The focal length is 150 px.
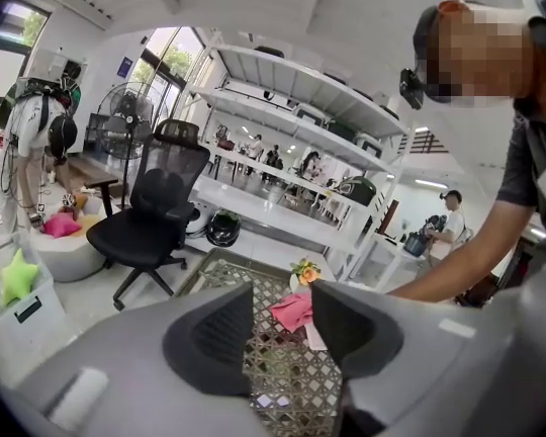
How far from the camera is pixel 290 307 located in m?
0.373

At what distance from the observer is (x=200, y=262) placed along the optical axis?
20.34 inches

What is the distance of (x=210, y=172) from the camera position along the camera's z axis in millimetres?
3601

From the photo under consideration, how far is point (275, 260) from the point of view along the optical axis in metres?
1.552

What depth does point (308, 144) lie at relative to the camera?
1.579 metres

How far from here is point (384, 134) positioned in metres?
1.259

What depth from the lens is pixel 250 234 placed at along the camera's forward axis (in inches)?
73.41

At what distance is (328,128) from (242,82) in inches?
45.20

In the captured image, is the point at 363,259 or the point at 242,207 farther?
the point at 363,259

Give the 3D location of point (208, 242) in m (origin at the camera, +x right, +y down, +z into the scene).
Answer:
(-0.618, 0.231, 1.417)

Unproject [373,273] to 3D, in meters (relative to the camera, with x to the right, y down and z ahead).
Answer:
(1.539, 0.879, 2.012)

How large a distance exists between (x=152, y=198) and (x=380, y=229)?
5336 mm

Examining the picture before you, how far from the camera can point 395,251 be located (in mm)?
1394

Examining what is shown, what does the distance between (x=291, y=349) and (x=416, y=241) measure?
191.4 centimetres

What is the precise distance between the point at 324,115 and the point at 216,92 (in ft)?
3.052

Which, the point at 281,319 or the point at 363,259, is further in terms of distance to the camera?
the point at 363,259

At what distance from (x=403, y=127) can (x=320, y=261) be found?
1.732 metres

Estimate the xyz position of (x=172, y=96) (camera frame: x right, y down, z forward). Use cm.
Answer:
(-365.2, -421.0, 395.0)

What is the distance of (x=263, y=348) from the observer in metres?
0.327

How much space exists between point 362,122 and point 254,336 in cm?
191.7

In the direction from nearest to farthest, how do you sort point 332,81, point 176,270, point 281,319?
point 281,319 → point 332,81 → point 176,270

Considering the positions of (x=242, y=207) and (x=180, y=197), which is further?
(x=242, y=207)

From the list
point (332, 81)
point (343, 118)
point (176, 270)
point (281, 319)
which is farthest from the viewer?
point (343, 118)
